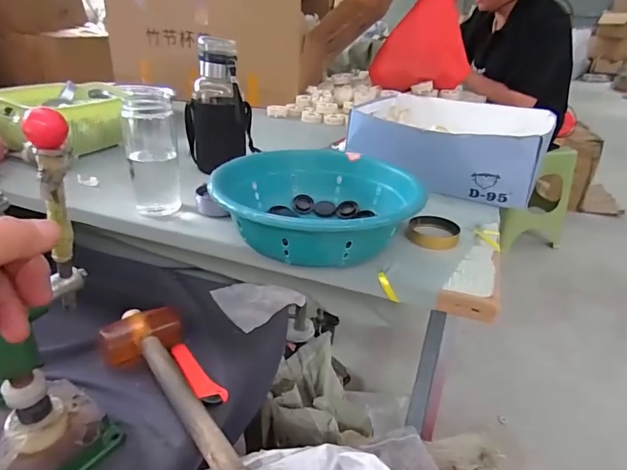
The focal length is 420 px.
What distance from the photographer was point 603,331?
5.028 feet

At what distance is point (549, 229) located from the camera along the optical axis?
1903mm

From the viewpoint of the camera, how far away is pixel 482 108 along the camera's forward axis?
2.881 ft

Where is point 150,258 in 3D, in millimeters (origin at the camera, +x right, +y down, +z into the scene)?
(-299, 43, 777)

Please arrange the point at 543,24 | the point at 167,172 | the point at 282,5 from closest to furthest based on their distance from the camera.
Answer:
the point at 167,172 → the point at 282,5 → the point at 543,24

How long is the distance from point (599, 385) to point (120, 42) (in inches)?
79.06

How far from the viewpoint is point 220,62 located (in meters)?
0.713

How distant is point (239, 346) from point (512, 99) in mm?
1324

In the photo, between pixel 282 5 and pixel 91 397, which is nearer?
pixel 91 397

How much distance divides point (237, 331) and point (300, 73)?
0.906 meters

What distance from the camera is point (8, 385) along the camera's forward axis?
0.445 m

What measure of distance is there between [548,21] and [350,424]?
1.458 metres

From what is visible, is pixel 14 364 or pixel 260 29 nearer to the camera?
pixel 14 364

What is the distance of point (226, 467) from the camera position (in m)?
0.460

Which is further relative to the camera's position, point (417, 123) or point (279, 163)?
point (417, 123)

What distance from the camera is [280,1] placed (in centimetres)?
121.4

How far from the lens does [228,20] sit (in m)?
1.257

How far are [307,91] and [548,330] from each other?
130.9 cm

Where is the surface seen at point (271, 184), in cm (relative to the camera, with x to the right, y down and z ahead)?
(-6.3, -7.4, 62.6)

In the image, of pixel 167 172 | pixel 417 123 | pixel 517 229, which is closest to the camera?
pixel 167 172

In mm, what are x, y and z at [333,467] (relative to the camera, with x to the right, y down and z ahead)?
(28, 320, 582)

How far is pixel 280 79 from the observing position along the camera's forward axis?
4.278ft

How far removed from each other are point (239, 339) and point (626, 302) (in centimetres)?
155.1
